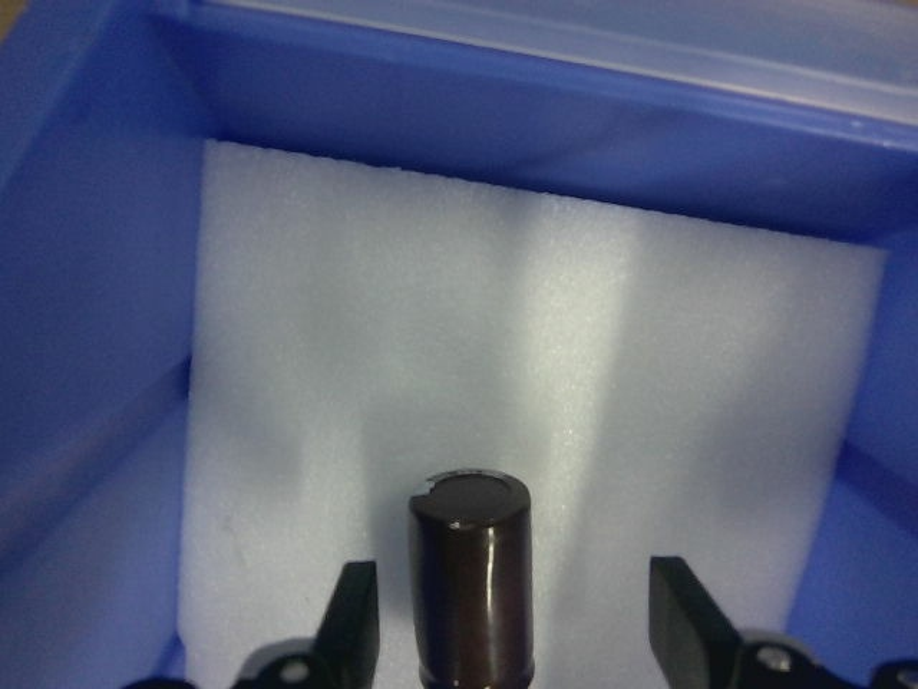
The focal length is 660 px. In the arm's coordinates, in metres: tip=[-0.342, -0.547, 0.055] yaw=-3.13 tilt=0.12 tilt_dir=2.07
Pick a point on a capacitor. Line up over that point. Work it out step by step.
Capacitor: at (469, 531)
Going straight down, the gripper lands at: (511, 584)
Error right in the picture ≈ -0.010 m
Error up in the picture ≈ 0.015 m
Picture right, in the arm's axes = (cos(yaw), sin(yaw)) = (cos(-3.13), sin(-3.13)) = (-1.000, -0.012)
Picture up, in the arm's axes = (-sin(yaw), cos(yaw)) = (0.012, -1.000)
Move = error right · picture right + error up · picture up = -0.010 · (-1.000, -0.012) + 0.015 · (0.012, -1.000) = (0.010, -0.015) m
Target = tip + move = (-0.342, -0.547) + (0.010, -0.015) = (-0.332, -0.562) m
Length of the move = √(0.010² + (-0.015)²) = 0.018 m
Lined up before the move (within 0.02 m)? 0.018 < 0.02, so yes
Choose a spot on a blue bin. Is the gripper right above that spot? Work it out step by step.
Blue bin: at (116, 89)
Going straight down, the gripper lands at: (511, 584)
Error right in the picture ≈ -0.073 m
Error up in the picture ≈ 0.112 m
Picture right, in the arm's axes = (cos(yaw), sin(yaw)) = (cos(-3.13), sin(-3.13)) = (-1.000, -0.012)
Picture up, in the arm's axes = (-sin(yaw), cos(yaw)) = (0.012, -1.000)
Move = error right · picture right + error up · picture up = -0.073 · (-1.000, -0.012) + 0.112 · (0.012, -1.000) = (0.074, -0.111) m
Target = tip + move = (-0.342, -0.547) + (0.074, -0.111) = (-0.268, -0.658) m
Length of the move = √(0.074² + (-0.111)²) = 0.133 m
Lined up (within 0.02 m)? 0.133 ≥ 0.02, so no
